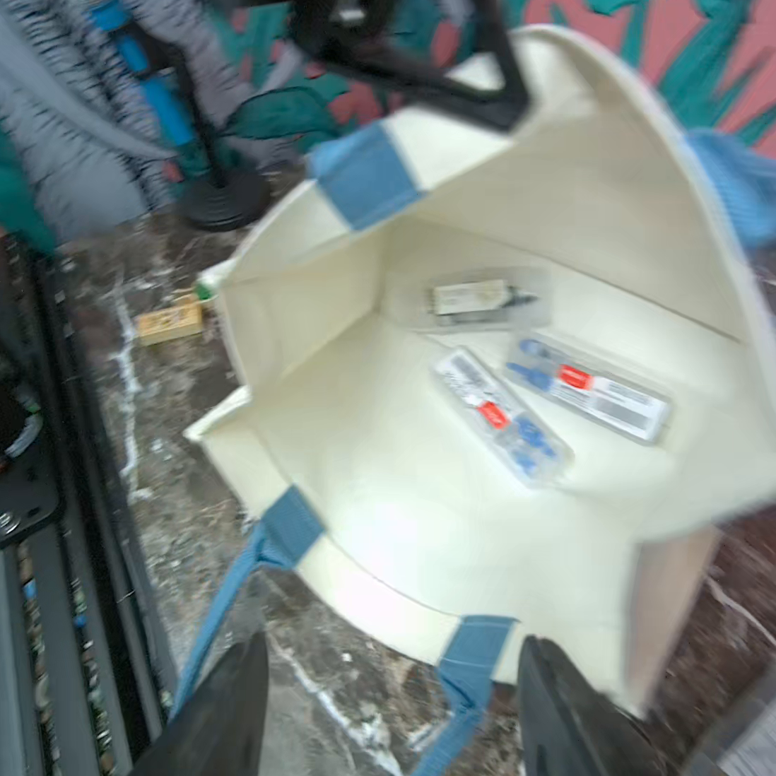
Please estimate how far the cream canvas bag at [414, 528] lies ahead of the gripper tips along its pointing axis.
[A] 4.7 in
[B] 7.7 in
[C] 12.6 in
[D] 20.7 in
B
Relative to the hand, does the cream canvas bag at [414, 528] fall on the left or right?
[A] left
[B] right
B
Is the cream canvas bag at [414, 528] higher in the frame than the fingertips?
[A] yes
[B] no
A
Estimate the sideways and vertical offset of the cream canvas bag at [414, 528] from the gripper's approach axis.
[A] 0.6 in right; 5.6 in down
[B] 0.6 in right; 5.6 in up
A
